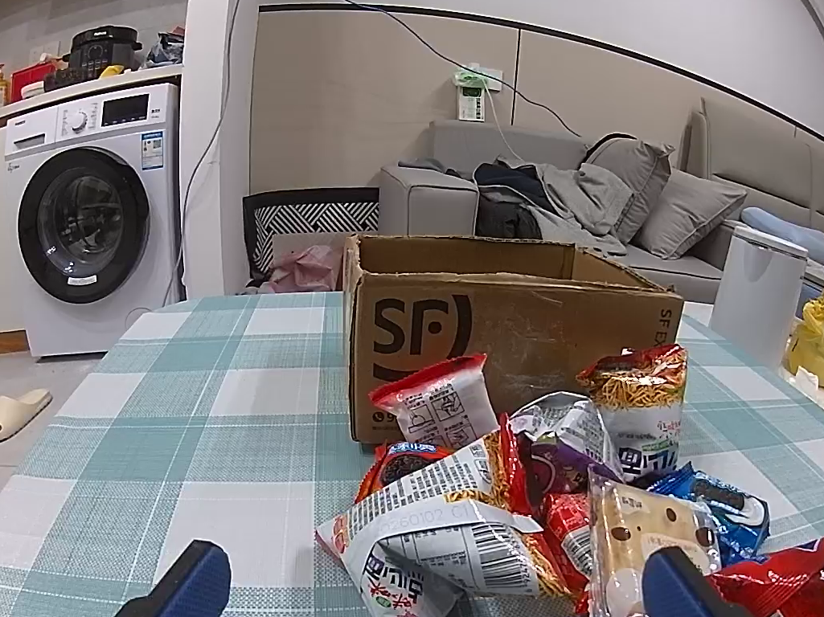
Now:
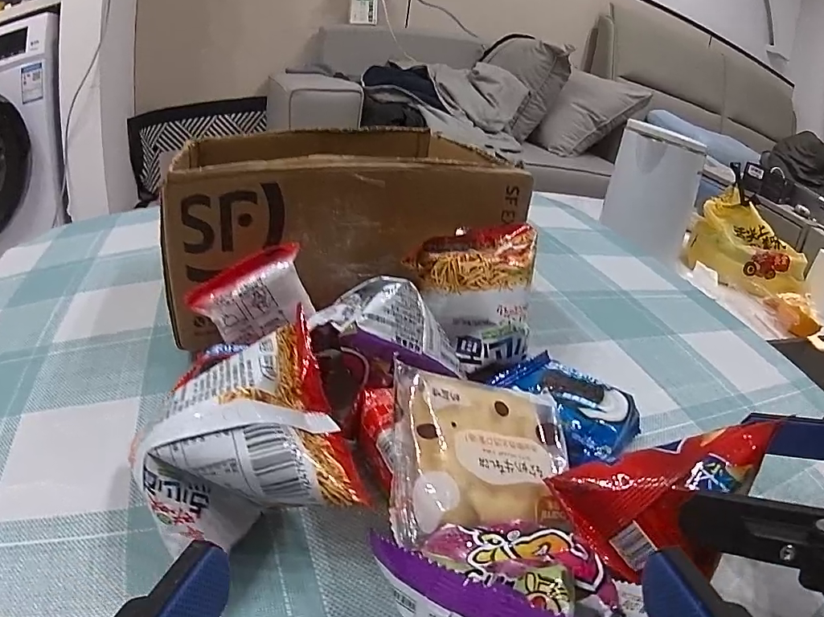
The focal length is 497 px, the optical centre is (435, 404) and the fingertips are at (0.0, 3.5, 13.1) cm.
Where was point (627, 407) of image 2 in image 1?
[763, 513]
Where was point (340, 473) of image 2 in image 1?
[549, 568]
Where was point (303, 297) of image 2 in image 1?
[488, 405]
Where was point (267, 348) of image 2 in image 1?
[479, 453]
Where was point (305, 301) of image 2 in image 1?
[490, 409]
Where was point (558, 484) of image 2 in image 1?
[719, 580]
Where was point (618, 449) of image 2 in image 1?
[757, 550]
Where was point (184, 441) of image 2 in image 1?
[416, 534]
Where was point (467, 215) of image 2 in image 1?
[627, 335]
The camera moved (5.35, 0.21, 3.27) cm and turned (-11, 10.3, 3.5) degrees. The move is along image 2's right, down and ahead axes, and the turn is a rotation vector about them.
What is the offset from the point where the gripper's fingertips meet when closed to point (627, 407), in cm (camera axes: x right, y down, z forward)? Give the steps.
In image 1: (763, 513)
Lens distortion: too large to triangulate
Depth by eye ≈ 28.8 cm
Right of the camera ≈ 11.8 cm
Down from the camera ≈ 0.2 cm
From the fingertips = (right, down, depth) - fingertips = (11.8, 0.2, 28.8) - (0.0, 3.5, 13.1) = (11.8, -3.3, 15.7) cm
Is that point where the fingertips would close? no
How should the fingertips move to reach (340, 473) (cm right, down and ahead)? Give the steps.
In image 1: (549, 568)
Lens distortion: too large to triangulate
Depth by eye ≈ 19.6 cm
Right of the camera = (x - centre x) * depth / focal length = (340 - 435) * 19.6 / 497 = -3.7 cm
Down from the camera = (y - centre y) * depth / focal length = (473 - 404) * 19.6 / 497 = 2.7 cm
From the fingertips = (right, down, depth) - fingertips = (-3.7, 2.7, 19.6) - (0.0, 3.5, 13.1) = (-3.7, -0.8, 6.5) cm
Is that point where the fingertips would close? no
